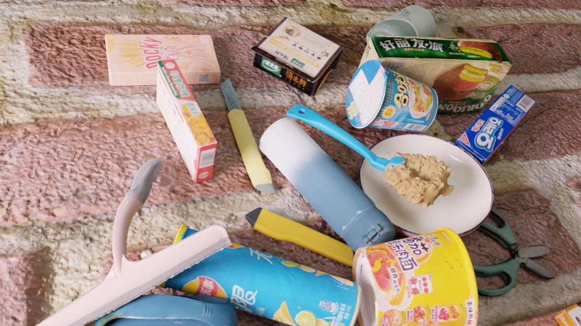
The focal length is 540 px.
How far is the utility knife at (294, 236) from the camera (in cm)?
68.6
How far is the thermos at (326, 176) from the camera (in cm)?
70.9
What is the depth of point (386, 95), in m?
0.732
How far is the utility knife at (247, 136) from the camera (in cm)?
76.3
